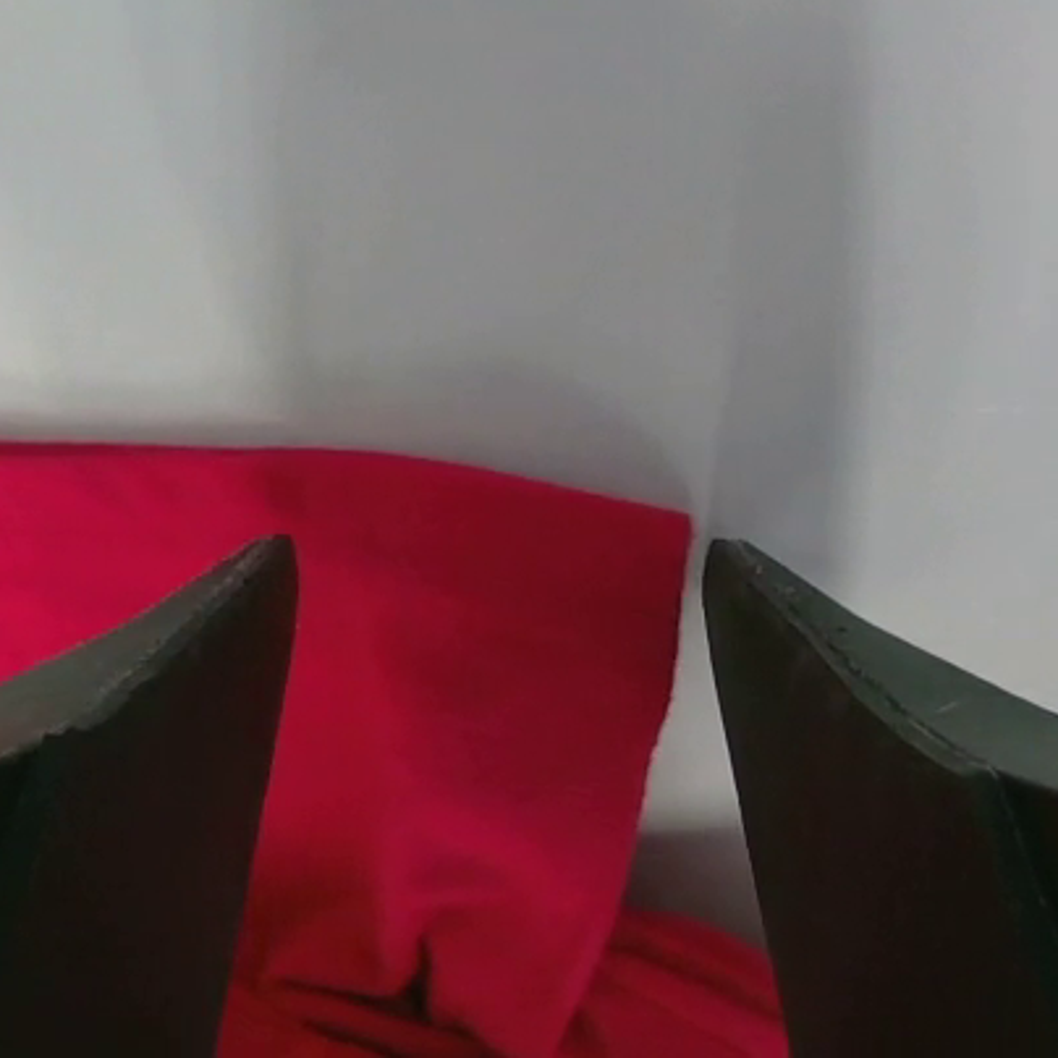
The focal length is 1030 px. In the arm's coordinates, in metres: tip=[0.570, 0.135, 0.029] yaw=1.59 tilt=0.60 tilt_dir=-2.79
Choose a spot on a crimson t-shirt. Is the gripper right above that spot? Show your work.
Crimson t-shirt: pixel (443, 669)
Spot straight below the gripper: (507, 537)
Gap right in the image ≈ -0.009 m
Gap up in the image ≈ -0.022 m
Image right, in the arm's axes = (cos(yaw), sin(yaw)) = (cos(1.59), sin(1.59)) = (-0.019, 1.000)
Image up, in the arm's axes = (-sin(yaw), cos(yaw)) = (-1.000, -0.019)
Move = gap right × image right + gap up × image up = -0.009 × (-0.019, 1.000) + (-0.022) × (-1.000, -0.019) = (0.022, -0.009) m
Goal = tip + move = (0.570, 0.135) + (0.022, -0.009) = (0.592, 0.126) m
Distance to move = √(0.022² + (-0.009)²) = 0.024 m
Lined up (within 0.02 m)? 0.024 ≥ 0.02, so no
